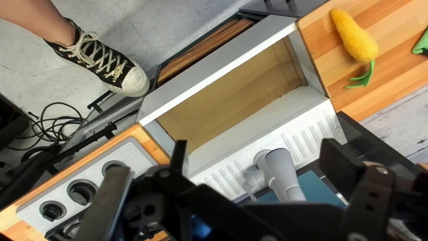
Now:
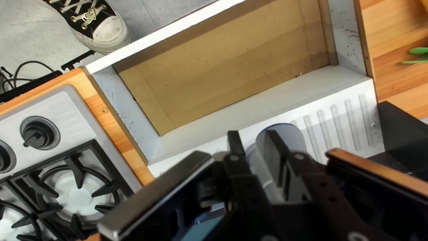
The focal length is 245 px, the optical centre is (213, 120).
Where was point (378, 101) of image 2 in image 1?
[336, 112]
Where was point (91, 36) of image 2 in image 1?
[120, 86]
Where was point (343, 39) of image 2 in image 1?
[307, 72]
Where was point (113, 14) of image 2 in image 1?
[133, 65]
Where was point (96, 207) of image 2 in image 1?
hidden
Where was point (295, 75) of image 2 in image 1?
[279, 96]
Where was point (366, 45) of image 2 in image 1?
[321, 79]
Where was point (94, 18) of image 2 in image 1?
[121, 72]
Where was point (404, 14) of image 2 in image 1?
[341, 59]
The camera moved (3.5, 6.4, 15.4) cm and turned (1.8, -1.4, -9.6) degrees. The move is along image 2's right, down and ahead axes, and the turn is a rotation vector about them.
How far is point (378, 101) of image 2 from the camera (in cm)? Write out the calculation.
In image 1: (336, 112)
Lens distortion: small
Corrected for the turn = (336, 112) rotated by (-1.8, 1.4, 9.6) degrees = (343, 141)
Shift in y = 141 - 101 = 40 px
Pixels from centre = 141 - 120 = 21 px
Depth = (focal length * move down - pixels from centre * move ahead) / shift = (245 * 6.4 - 21 * 15.4) / 40 = (1568 - 323.4) / 40 = 1244.6 / 40 = 31.1 cm
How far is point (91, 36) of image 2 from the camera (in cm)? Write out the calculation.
In image 1: (120, 86)
Lens distortion: small
Corrected for the turn = (120, 86) rotated by (-1.8, 1.4, 9.6) degrees = (133, 80)
Shift in y = 80 - 36 = 44 px
Pixels from centre = 80 - 120 = -40 px
Depth = (focal length * move down - pixels from centre * move ahead) / shift = (245 * 6.4 - (-40) * 15.4) / 44 = (1568 - (-616)) / 44 = 2184 / 44 = 49.6 cm
